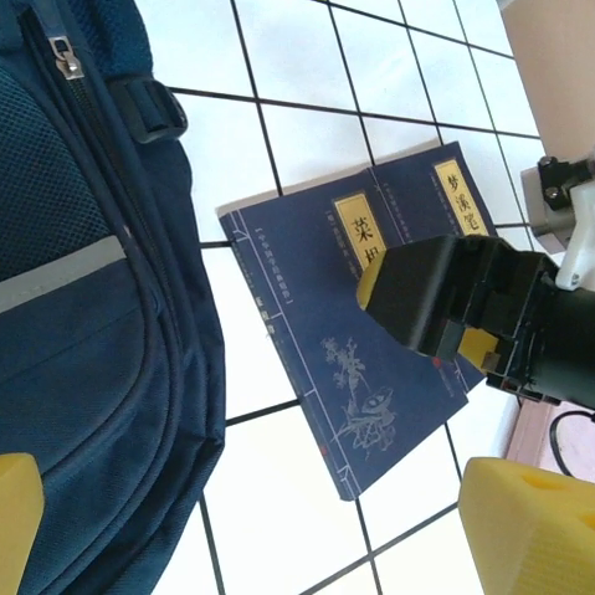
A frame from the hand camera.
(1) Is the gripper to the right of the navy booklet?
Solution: no
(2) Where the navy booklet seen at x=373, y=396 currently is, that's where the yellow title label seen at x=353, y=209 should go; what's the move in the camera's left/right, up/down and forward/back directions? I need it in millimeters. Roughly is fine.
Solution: 6 to the right / 128 down / 33 back
